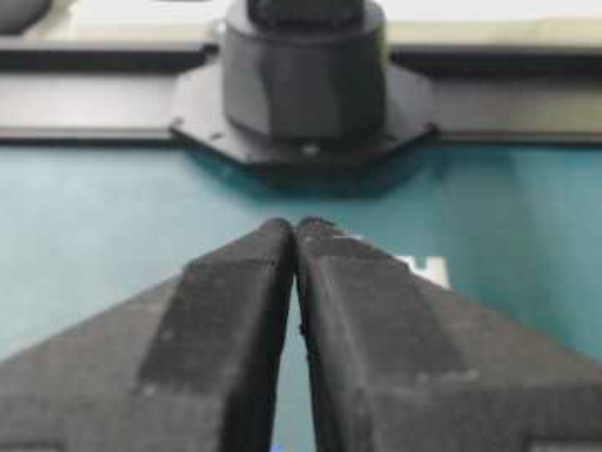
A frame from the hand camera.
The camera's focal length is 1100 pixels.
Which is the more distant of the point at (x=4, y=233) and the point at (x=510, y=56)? the point at (x=510, y=56)
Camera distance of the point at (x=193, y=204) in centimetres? 70.9 cm
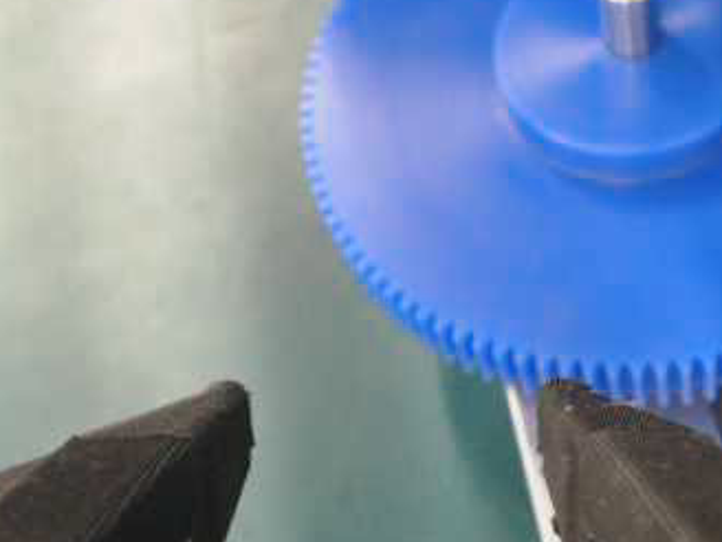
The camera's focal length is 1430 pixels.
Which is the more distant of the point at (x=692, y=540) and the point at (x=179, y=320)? the point at (x=179, y=320)
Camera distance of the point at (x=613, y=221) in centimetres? 29.9 cm
